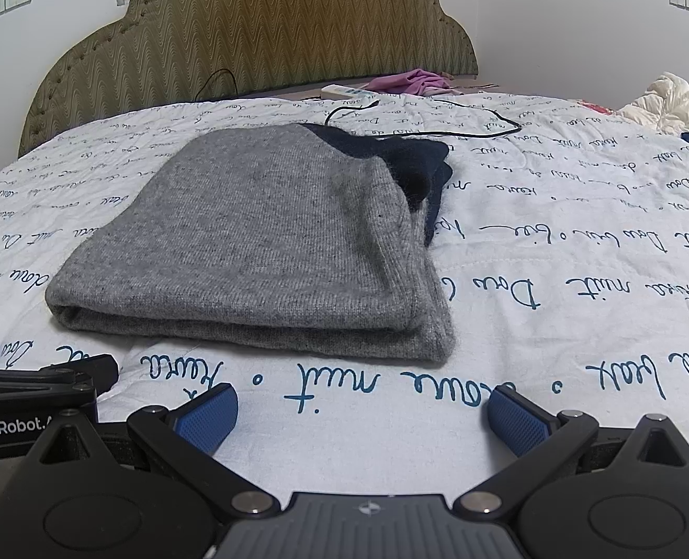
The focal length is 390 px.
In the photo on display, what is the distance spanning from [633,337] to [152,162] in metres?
0.496

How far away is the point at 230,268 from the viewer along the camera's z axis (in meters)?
0.186

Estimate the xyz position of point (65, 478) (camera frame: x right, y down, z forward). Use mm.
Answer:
(-53, 36, 51)

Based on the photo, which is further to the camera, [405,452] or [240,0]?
[240,0]

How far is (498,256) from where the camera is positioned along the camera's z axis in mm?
218

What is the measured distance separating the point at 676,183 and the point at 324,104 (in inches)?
23.03

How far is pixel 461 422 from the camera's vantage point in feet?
0.429

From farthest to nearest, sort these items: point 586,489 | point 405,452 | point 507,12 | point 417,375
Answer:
point 507,12 → point 417,375 → point 405,452 → point 586,489

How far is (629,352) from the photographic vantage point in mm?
142

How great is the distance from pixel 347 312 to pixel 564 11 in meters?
2.133

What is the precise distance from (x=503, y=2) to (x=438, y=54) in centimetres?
55.2

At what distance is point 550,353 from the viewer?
0.151 metres

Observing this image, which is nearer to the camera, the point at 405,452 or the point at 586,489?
the point at 586,489

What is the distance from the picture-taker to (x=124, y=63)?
0.866 metres

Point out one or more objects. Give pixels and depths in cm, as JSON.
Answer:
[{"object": "headboard", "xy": [268, 37], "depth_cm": 112.2}]

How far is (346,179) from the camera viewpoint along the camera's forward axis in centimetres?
22.4

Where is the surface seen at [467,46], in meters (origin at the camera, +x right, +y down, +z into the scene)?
(0.654, -1.302, 1.795)

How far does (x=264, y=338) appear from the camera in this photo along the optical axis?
16.2 centimetres
